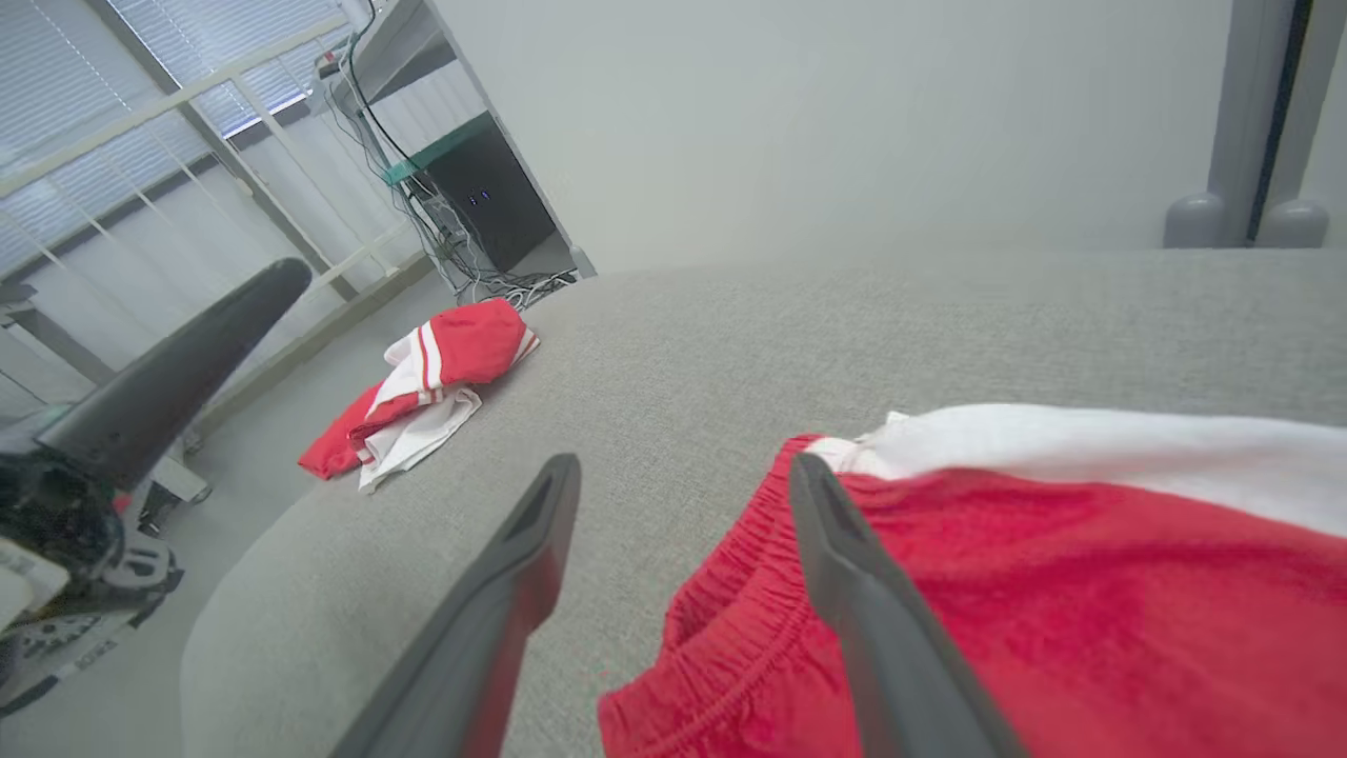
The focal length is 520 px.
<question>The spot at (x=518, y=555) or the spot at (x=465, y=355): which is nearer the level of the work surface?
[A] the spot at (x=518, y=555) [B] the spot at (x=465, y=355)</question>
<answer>B</answer>
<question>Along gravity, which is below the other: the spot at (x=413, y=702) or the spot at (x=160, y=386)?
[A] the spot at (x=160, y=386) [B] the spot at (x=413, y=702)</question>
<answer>B</answer>
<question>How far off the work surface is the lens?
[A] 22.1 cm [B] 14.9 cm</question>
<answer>B</answer>
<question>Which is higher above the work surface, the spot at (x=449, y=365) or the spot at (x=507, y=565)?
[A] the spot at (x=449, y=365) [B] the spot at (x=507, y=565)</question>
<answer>B</answer>
